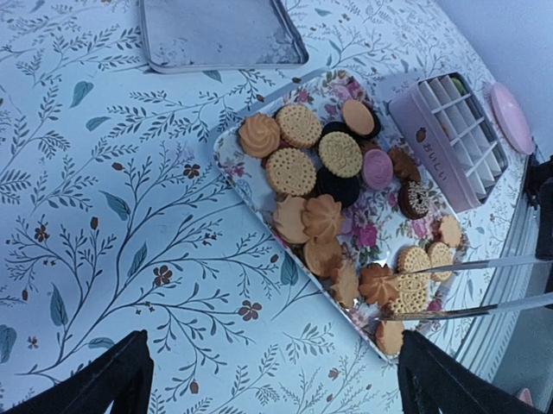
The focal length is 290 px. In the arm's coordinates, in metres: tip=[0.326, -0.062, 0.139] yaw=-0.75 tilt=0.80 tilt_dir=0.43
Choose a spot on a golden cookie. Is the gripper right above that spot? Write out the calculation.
Golden cookie: at (340, 155)
Going straight down, the gripper lands at: (210, 313)
Offset right in the image ≈ 0.112 m
Offset up in the image ≈ 0.144 m
Image right, in the arm's axes = (cos(yaw), sin(yaw)) = (cos(-0.75), sin(-0.75)) = (0.732, -0.682)
Image up, in the arm's axes = (-sin(yaw), cos(yaw)) = (0.682, 0.732)
Move = offset right · image right + offset up · image up = 0.112 · (0.732, -0.682) + 0.144 · (0.682, 0.732) = (0.180, 0.029) m
Goal = tip + move = (0.326, -0.062) + (0.180, 0.029) = (0.506, -0.033) m
Length of the move = √(0.180² + 0.029²) = 0.182 m
Lined up (within 0.02 m)? 0.182 ≥ 0.02, so no
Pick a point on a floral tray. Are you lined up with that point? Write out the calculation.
Floral tray: at (381, 232)
Going straight down, the gripper lands at: (210, 313)
Offset right in the image ≈ 0.173 m
Offset up in the image ≈ 0.077 m
Image right, in the arm's axes = (cos(yaw), sin(yaw)) = (cos(-0.75), sin(-0.75)) = (0.732, -0.682)
Image up, in the arm's axes = (-sin(yaw), cos(yaw)) = (0.682, 0.732)
Move = offset right · image right + offset up · image up = 0.173 · (0.732, -0.682) + 0.077 · (0.682, 0.732) = (0.179, -0.062) m
Goal = tip + move = (0.326, -0.062) + (0.179, -0.062) = (0.505, -0.124) m
Length of the move = √(0.179² + (-0.062)²) = 0.189 m
Lined up (within 0.02 m)? 0.189 ≥ 0.02, so no
